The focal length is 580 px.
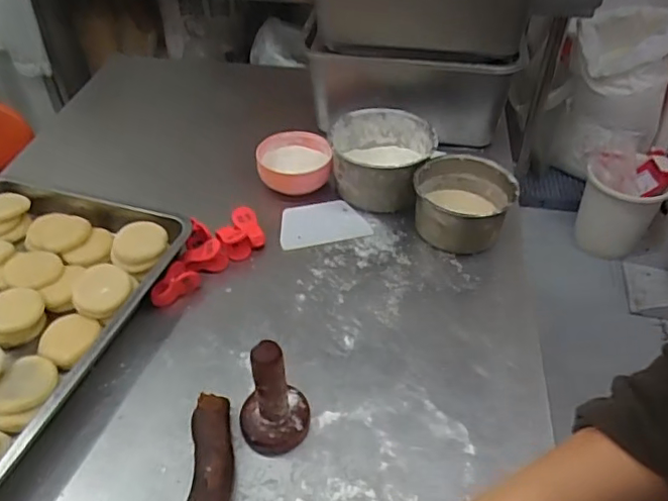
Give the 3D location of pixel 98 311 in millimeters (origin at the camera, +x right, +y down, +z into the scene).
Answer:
(-263, 68, 645)

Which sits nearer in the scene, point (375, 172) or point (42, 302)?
point (42, 302)

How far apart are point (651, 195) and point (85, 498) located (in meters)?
1.81

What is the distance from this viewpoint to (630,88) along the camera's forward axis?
199.8 centimetres

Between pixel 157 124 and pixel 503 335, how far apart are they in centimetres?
73.0

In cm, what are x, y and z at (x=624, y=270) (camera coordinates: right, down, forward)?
(93.5, 6.3, 185.9)

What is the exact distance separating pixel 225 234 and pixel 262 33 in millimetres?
1162

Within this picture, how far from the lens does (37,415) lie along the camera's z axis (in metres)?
0.55

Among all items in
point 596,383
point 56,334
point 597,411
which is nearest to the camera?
point 597,411

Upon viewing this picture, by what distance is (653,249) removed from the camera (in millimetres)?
1867

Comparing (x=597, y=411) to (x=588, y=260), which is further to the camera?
(x=588, y=260)

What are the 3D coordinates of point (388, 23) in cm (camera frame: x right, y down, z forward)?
(8.9, -36.7, 93.6)

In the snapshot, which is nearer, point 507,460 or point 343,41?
point 507,460

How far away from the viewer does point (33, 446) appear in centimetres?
56.0

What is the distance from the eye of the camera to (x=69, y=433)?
0.58 m

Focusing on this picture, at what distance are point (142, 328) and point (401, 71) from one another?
1.737ft

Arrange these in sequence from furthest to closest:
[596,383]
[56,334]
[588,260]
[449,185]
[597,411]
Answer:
[588,260]
[596,383]
[449,185]
[56,334]
[597,411]

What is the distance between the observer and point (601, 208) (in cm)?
186.8

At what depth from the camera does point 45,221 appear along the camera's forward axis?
0.74m

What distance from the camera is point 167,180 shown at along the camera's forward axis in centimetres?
102.0

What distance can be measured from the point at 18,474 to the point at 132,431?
10.5cm

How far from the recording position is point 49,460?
55.6 centimetres
